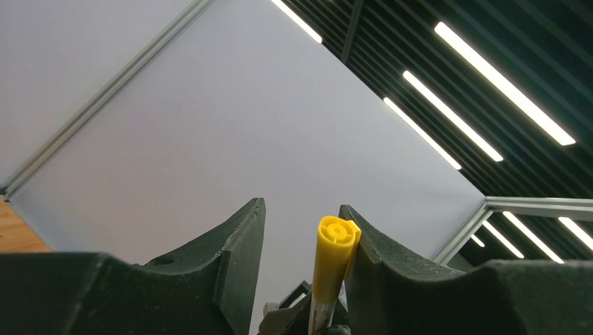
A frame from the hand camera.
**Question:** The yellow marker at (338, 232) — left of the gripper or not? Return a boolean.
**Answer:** false

